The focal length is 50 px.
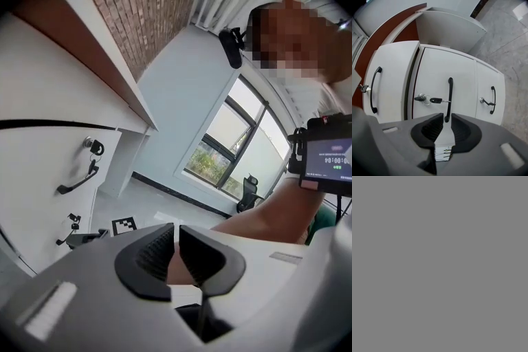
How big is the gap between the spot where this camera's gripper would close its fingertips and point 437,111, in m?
0.03

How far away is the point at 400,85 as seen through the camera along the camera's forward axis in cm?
10.6

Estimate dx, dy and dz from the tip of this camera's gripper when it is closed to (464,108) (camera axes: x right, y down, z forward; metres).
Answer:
(0.069, 0.012, 0.038)

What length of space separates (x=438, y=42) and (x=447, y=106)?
0.81 m

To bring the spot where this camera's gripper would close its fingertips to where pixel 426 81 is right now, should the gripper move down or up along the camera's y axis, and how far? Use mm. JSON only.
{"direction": "up", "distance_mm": 68}

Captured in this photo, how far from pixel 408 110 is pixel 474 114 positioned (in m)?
0.21

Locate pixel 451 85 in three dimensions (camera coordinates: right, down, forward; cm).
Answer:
(3.1, -0.6, 13.9)

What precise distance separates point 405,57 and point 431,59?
7.7 centimetres

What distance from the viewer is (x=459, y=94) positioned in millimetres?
148

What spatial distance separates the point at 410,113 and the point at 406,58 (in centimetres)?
14.4

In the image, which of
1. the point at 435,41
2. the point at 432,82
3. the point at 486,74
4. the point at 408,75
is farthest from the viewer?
the point at 435,41

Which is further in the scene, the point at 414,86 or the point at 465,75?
the point at 465,75

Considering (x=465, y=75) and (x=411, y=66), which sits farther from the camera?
(x=465, y=75)

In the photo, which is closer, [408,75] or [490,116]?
[408,75]

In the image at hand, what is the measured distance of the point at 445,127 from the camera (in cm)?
13.0

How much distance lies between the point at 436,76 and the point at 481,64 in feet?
0.67

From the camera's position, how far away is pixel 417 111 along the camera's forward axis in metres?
0.13

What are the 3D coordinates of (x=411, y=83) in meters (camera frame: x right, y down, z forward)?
(-0.076, -0.010, 0.133)

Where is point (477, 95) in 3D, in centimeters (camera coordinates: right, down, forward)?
(13.0, 2.7, 15.4)

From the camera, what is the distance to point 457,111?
0.14m

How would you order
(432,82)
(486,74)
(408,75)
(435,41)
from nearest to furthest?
(408,75), (432,82), (486,74), (435,41)

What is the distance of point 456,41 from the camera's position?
510 mm

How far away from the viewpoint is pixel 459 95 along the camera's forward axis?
14.8cm

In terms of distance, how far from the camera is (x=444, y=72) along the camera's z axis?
15.0 cm

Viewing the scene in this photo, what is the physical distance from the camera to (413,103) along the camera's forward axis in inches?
5.09

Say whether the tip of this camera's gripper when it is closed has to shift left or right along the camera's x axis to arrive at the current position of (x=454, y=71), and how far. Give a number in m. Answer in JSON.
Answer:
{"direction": "right", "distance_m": 0.039}

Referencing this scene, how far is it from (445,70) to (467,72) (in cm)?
7.9
